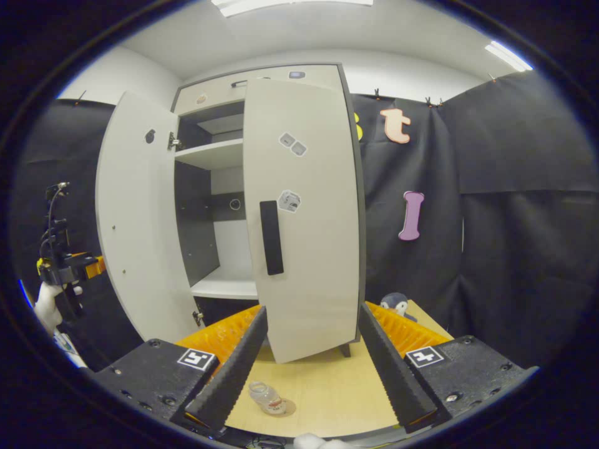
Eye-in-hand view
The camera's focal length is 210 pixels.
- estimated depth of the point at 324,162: 41.2 centimetres
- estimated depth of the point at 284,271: 40.1 centimetres
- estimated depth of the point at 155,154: 36.1 centimetres
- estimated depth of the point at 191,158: 49.9 centimetres
